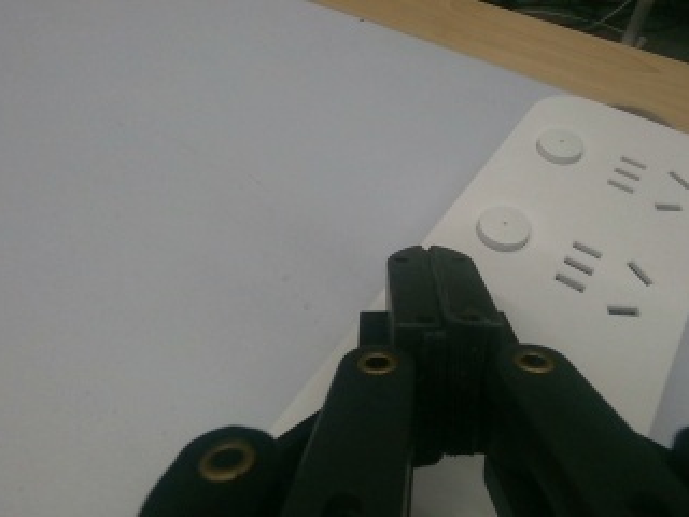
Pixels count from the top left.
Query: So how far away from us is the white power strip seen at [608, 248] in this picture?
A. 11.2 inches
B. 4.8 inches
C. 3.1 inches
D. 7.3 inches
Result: B
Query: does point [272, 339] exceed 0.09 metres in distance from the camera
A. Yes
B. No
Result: A
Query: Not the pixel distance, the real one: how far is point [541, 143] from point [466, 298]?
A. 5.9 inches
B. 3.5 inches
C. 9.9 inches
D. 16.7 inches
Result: B
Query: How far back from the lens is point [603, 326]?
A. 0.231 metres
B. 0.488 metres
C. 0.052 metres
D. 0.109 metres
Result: D
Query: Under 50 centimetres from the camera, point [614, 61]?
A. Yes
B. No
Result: A
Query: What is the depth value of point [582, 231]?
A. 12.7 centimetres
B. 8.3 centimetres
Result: A
